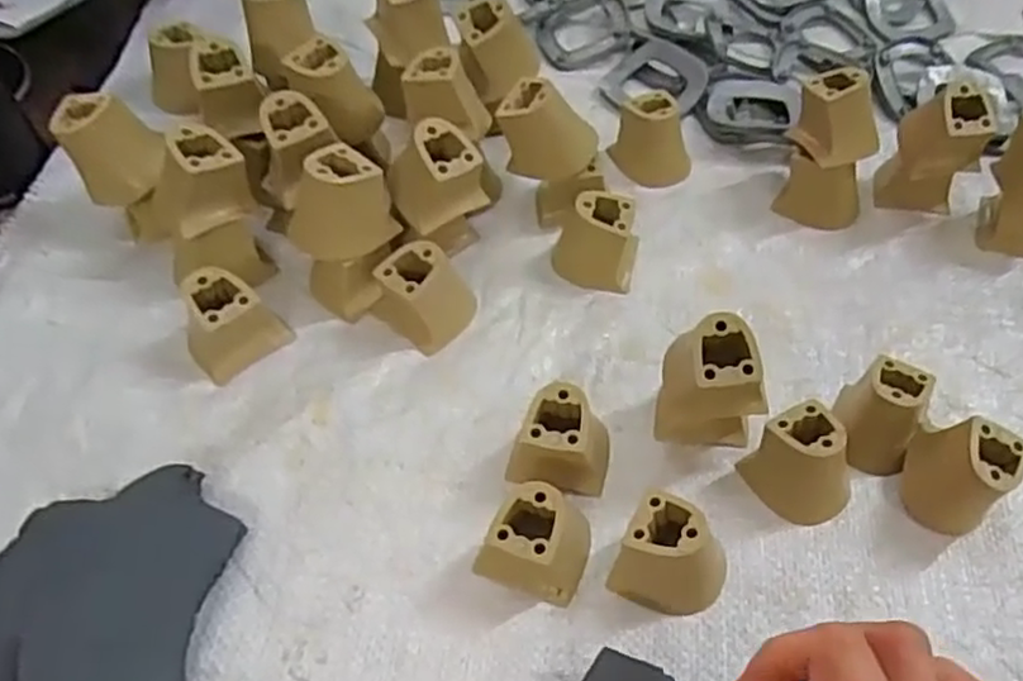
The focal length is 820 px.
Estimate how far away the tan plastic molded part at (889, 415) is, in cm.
37.8
